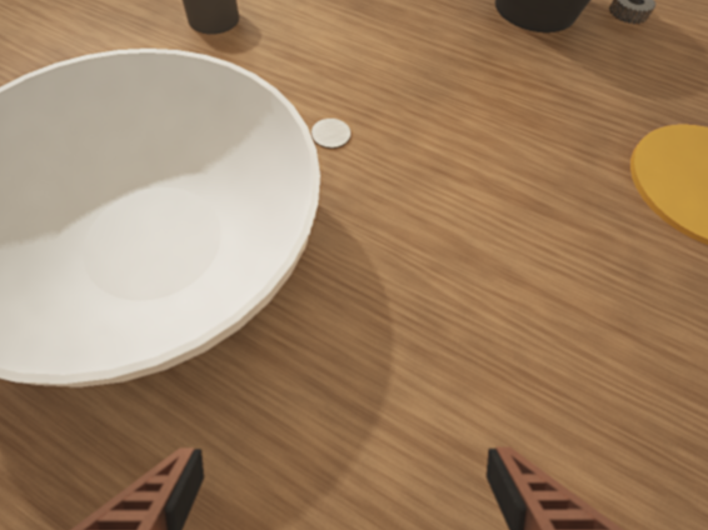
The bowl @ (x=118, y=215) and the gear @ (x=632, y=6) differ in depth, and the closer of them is the bowl.
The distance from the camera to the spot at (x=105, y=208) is 23.1 centimeters.
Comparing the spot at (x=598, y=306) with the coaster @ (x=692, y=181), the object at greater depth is the coaster @ (x=692, y=181).
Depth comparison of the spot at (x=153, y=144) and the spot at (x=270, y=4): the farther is the spot at (x=270, y=4).
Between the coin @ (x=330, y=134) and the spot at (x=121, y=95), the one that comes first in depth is the spot at (x=121, y=95).
